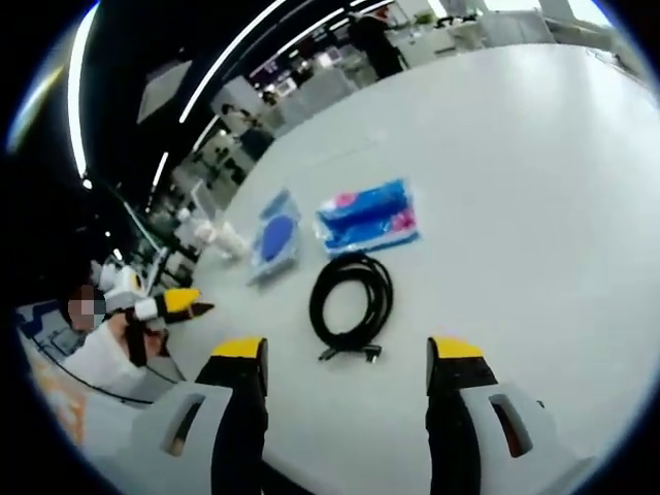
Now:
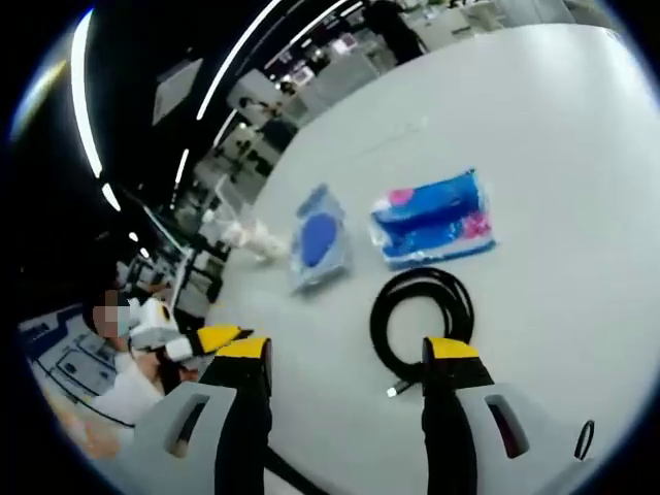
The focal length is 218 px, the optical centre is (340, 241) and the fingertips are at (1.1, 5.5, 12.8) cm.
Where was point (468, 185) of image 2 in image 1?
[397, 187]
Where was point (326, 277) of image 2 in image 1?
[279, 268]
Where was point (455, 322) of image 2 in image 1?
[376, 298]
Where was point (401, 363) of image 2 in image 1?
[331, 334]
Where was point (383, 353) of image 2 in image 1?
[318, 327]
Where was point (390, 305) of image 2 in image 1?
[327, 288]
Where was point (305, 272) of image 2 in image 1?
[262, 265]
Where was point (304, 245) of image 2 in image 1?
[264, 243]
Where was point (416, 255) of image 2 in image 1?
[351, 246]
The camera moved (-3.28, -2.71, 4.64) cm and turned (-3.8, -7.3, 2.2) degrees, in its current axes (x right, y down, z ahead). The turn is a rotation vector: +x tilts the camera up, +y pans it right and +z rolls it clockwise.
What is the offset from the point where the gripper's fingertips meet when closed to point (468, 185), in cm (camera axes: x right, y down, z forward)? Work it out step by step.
Same point in image 1: (397, 187)
Lens distortion: too large to triangulate
Depth by eye ≈ 18.3 cm
Right of the camera ≈ 12.5 cm
Down from the camera ≈ -5.5 cm
Offset = (right, down, depth) - fingertips = (12.5, -5.5, 18.3) - (1.1, 5.5, 12.8) = (11.4, -11.0, 5.5) cm
Between the fingers? no
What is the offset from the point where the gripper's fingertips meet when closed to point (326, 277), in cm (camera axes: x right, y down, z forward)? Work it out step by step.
Same point in image 1: (279, 268)
Lens distortion: small
Without the rotation = (279, 268) rotated by (3.8, 7.3, -2.2) degrees = (309, 255)
Disparity in y = 255 - 277 = -22 px
Pixels from centre = 255 - 241 = 14 px
Depth = (focal length × move down - pixels from centre × move ahead) / disparity = (218 × (-2.71) - 14 × 4.64) / (-22) = (-590.78 - 64.96) / (-22) = -655.74 / (-22) = 29.8 cm
Right of the camera = (x - centre x) × depth / focal length = (326 - 340) × 29.8 / 218 = -1.9 cm
Down from the camera = (y - centre y) × depth / focal length = (277 - 241) × 29.8 / 218 = 4.9 cm
Offset = (right, down, depth) - fingertips = (-1.9, 4.9, 29.8) - (1.1, 5.5, 12.8) = (-3.0, -0.6, 17.0) cm
Between the fingers? no
